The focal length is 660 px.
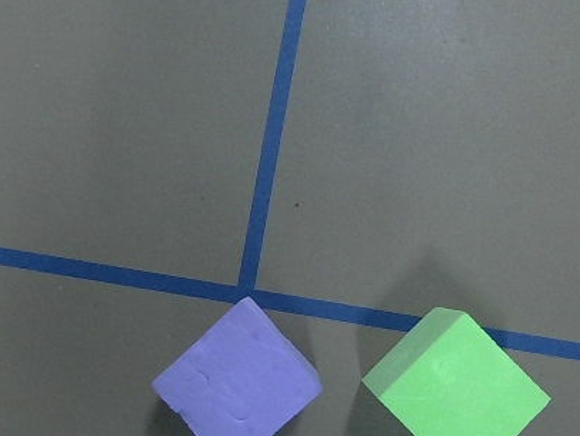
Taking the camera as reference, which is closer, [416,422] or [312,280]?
[416,422]

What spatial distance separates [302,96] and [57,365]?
209 mm

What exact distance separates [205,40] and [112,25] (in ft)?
0.180

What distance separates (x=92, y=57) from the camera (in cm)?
38.8

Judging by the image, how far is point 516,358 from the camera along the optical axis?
1.229ft

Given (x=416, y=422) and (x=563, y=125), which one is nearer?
(x=416, y=422)

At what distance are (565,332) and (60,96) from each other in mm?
322

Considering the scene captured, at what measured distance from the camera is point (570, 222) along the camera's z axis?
1.254 ft

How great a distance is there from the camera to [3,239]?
0.378 m

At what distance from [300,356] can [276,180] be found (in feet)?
0.338

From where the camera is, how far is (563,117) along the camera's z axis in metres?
0.388

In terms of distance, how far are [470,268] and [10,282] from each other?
264mm

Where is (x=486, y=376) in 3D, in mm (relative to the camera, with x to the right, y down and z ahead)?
(95, 77, 315)

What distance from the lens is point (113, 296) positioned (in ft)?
1.234

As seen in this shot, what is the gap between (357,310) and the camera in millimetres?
377

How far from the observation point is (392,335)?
376 mm

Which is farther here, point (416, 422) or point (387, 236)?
point (387, 236)

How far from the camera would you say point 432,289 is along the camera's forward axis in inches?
14.89

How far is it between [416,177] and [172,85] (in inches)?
5.98

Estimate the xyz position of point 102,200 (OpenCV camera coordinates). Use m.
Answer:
(-0.108, -0.010, 0.381)

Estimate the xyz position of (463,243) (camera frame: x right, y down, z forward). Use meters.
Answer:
(0.100, 0.015, 0.381)
